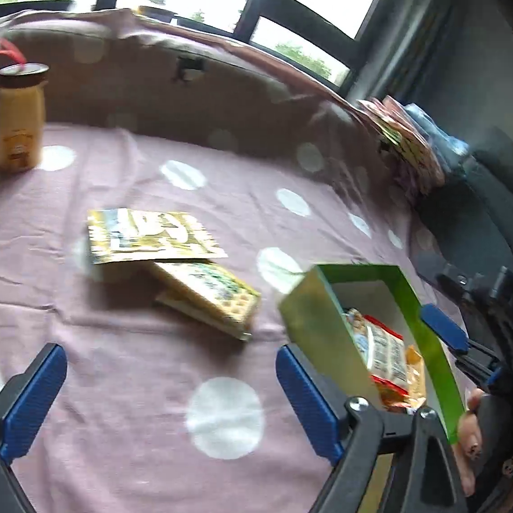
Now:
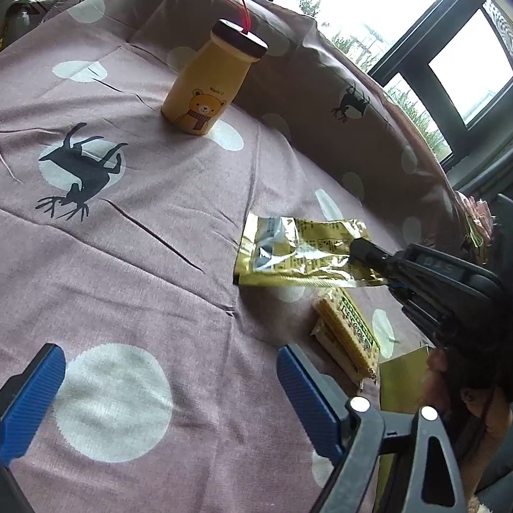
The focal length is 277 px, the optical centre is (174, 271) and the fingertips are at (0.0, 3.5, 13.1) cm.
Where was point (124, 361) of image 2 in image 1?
out of view
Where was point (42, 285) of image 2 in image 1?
out of view
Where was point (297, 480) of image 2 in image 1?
[170, 454]
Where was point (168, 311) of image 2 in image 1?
out of view
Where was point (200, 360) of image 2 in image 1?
[26, 355]
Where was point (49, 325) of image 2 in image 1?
out of view
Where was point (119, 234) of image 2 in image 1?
out of view
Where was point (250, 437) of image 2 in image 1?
[91, 415]
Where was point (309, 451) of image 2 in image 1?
[180, 420]
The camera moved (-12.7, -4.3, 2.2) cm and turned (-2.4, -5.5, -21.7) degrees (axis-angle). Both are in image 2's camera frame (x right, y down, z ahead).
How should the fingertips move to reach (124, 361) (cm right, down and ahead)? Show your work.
Same point in image 1: out of view, so can't triangulate
Estimated depth ≈ 15.2 cm
Right of the camera ≈ -2.9 cm
Down from the camera ≈ 5.2 cm
Offset = (right, down, depth) − fingertips = (-2.9, 5.2, 15.2) − (0.0, 3.5, 13.1) = (-2.9, 1.7, 2.1) cm
Between the fingers? no
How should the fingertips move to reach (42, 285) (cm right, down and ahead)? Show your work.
Same point in image 1: out of view, so can't triangulate
Estimated depth ≈ 14.8 cm
Right of the camera ≈ -7.7 cm
Down from the camera ≈ 0.8 cm
Offset = (right, down, depth) − fingertips = (-7.7, 0.8, 14.8) − (0.0, 3.5, 13.1) = (-7.7, -2.7, 1.7) cm
Between the fingers? no
